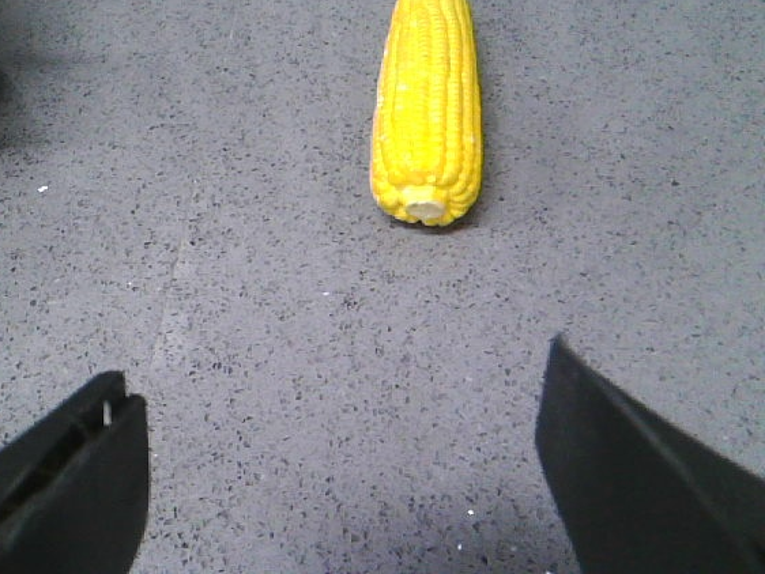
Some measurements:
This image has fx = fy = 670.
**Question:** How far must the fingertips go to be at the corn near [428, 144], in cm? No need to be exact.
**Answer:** It's 20 centimetres.

